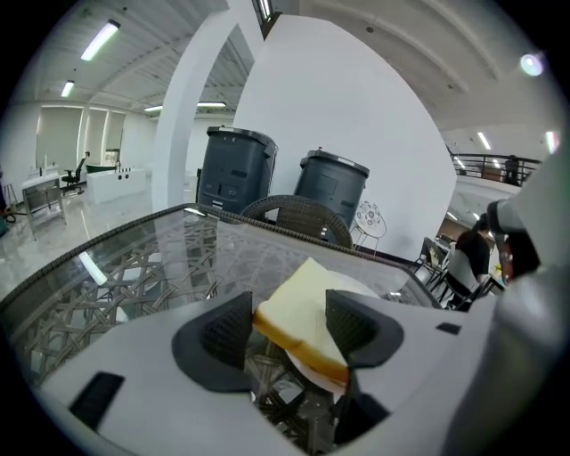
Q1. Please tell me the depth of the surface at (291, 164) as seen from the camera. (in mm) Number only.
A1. 1624

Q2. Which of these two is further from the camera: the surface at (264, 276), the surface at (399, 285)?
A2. surface at (399, 285)

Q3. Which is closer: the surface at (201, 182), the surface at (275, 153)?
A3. surface at (201, 182)

